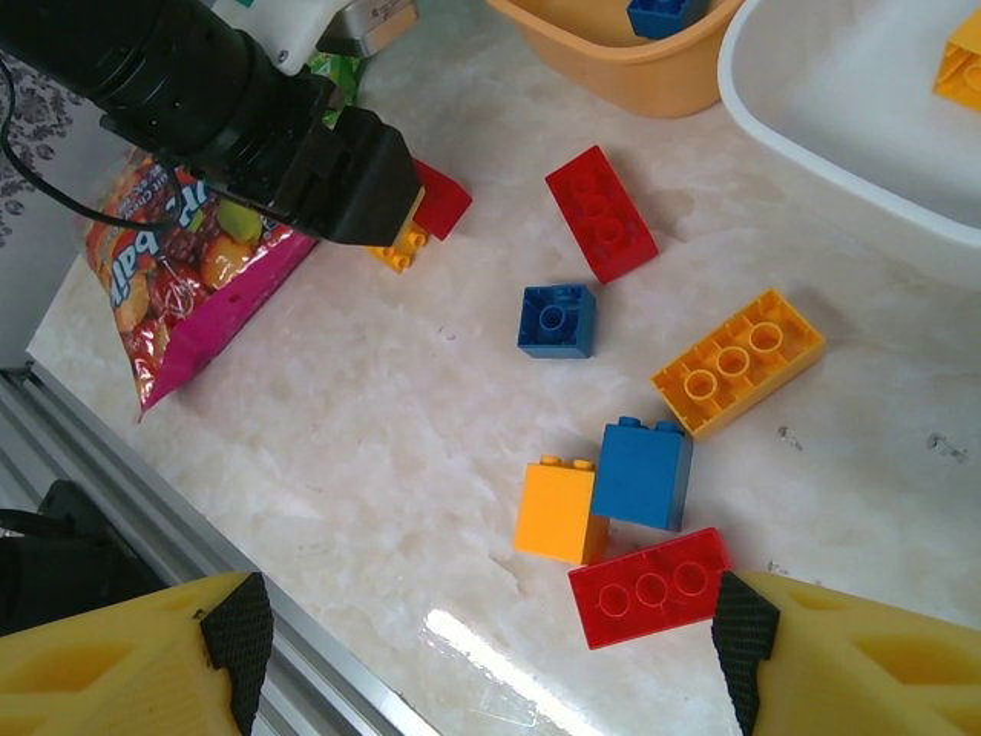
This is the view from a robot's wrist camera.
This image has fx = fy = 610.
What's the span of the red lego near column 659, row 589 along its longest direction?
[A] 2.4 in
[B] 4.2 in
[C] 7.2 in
[A] 2.4 in
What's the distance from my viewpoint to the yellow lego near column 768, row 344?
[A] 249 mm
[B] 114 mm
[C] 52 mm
[A] 249 mm
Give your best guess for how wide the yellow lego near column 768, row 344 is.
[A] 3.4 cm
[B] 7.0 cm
[A] 3.4 cm
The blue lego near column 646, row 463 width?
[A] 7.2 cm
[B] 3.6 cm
[B] 3.6 cm
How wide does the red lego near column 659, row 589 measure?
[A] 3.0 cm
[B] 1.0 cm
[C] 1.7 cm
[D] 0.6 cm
[A] 3.0 cm
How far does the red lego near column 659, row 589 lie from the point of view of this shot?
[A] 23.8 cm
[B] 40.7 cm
[A] 23.8 cm
